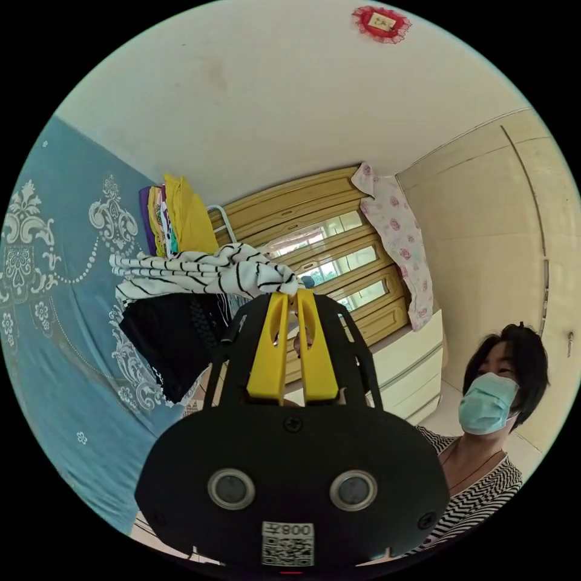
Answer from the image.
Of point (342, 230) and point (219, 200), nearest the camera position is point (219, 200).
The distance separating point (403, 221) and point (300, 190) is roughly 1.21 meters.
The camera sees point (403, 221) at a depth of 1.58 meters.
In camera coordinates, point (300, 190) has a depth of 1.47 meters.
